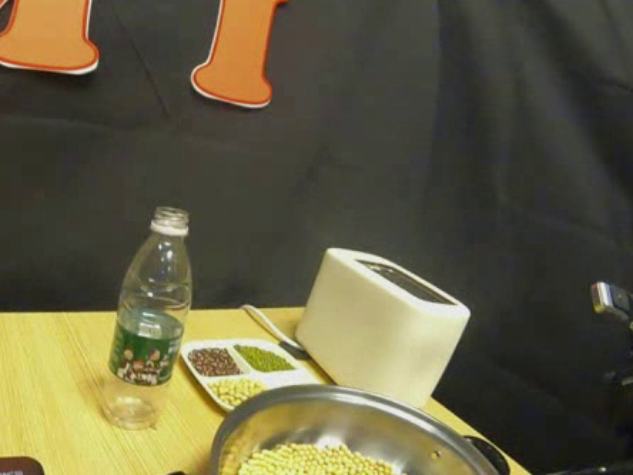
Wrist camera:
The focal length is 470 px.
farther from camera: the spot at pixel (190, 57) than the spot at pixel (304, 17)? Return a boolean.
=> False
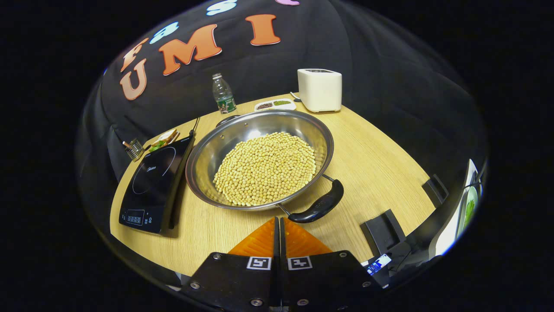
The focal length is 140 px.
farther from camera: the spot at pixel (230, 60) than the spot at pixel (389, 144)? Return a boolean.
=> True
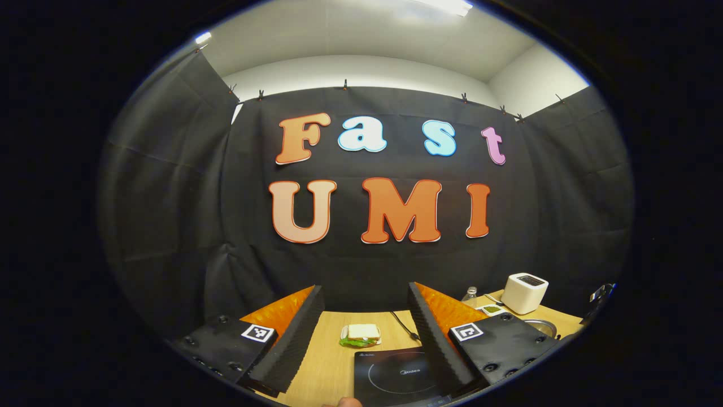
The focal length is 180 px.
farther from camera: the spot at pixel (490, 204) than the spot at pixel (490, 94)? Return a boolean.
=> False
